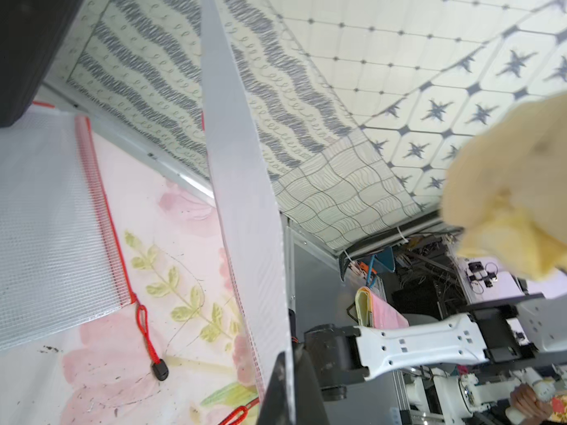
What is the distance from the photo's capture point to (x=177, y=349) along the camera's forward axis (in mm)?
346

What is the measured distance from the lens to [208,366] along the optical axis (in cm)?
36.9

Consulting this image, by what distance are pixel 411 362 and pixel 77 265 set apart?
427mm

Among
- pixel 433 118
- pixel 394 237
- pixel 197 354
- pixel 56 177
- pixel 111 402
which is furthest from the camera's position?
pixel 394 237

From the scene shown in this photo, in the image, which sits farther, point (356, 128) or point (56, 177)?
point (356, 128)

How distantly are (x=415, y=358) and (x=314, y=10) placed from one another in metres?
0.45

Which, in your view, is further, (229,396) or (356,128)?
(356,128)

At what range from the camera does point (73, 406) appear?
0.839 feet

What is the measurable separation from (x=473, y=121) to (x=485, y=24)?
147 millimetres

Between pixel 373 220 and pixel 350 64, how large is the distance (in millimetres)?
371

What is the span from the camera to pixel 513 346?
39.2cm

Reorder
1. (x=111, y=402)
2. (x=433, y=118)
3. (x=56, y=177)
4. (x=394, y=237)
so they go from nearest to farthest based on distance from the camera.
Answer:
1. (x=111, y=402)
2. (x=56, y=177)
3. (x=433, y=118)
4. (x=394, y=237)

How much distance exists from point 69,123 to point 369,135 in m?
0.43

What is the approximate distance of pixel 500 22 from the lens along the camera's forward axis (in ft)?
1.13

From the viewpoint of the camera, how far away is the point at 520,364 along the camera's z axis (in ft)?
1.28

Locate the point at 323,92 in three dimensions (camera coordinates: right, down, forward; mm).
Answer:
(61, -170, 415)

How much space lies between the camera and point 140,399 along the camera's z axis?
29.6 cm

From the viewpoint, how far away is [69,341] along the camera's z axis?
10.67 inches

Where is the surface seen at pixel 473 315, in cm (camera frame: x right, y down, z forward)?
(29.5, 14.9, 41.9)

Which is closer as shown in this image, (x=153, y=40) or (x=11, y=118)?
(x=11, y=118)

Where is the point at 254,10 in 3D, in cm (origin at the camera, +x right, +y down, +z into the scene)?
(-3.4, -23.0, 33.7)

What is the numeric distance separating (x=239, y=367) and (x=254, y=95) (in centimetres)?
37.7

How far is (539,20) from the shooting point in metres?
0.34
